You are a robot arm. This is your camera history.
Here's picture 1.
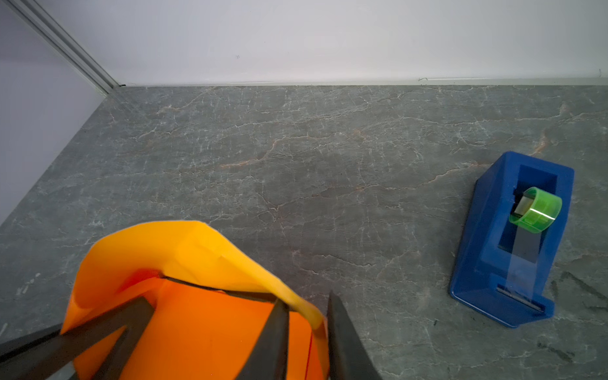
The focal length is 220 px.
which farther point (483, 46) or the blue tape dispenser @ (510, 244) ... point (483, 46)
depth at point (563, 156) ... 28.3 centimetres
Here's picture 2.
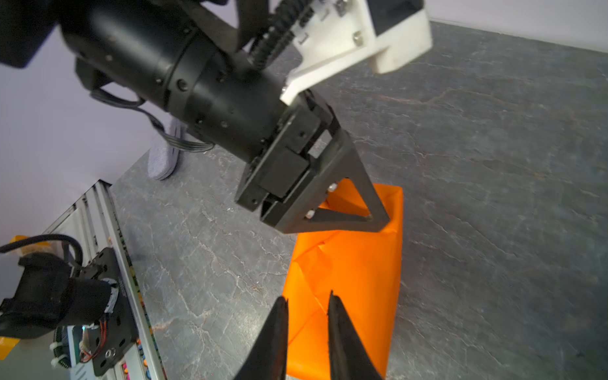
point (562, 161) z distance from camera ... 25.3 centimetres
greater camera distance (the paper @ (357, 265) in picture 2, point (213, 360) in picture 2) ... point (213, 360) in picture 2
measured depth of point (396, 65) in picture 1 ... 39.0 centimetres
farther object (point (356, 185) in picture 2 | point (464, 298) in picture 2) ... point (464, 298) in picture 2
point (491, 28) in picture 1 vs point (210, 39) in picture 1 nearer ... point (491, 28) in picture 1
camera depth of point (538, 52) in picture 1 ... 33.1 centimetres
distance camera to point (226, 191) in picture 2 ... 40.9 centimetres
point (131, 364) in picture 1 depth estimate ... 15.0 centimetres
